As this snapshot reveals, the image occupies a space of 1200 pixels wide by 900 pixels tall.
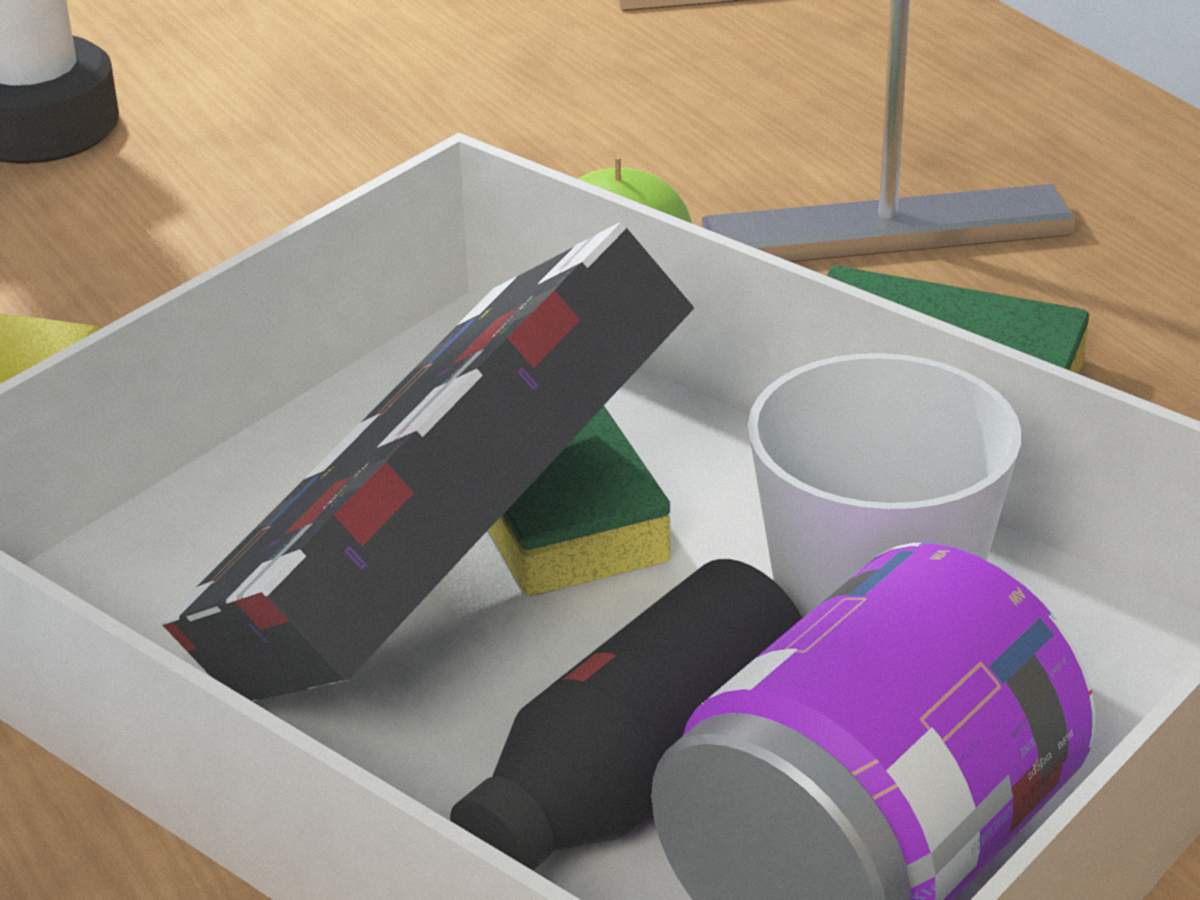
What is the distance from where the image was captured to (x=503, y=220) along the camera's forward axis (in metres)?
0.966

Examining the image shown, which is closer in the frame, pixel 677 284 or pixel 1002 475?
pixel 1002 475

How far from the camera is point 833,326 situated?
871mm

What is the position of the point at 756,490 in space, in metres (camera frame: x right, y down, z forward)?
(0.058, 0.015, 0.883)

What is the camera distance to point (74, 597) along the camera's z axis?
724mm

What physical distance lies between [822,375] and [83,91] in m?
0.463

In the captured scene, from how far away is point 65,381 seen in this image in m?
0.839

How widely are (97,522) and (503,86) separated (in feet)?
1.255

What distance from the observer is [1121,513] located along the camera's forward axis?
822 mm

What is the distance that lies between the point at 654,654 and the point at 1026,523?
0.618 ft

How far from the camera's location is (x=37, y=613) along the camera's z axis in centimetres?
73.6

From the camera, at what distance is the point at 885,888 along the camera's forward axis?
0.637m

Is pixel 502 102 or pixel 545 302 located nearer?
pixel 545 302

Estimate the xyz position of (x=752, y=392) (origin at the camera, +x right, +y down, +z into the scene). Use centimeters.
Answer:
(5.9, -2.2, 91.6)

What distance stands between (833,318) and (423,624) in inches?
7.45

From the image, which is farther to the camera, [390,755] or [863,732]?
[390,755]

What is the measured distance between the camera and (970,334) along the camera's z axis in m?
0.834

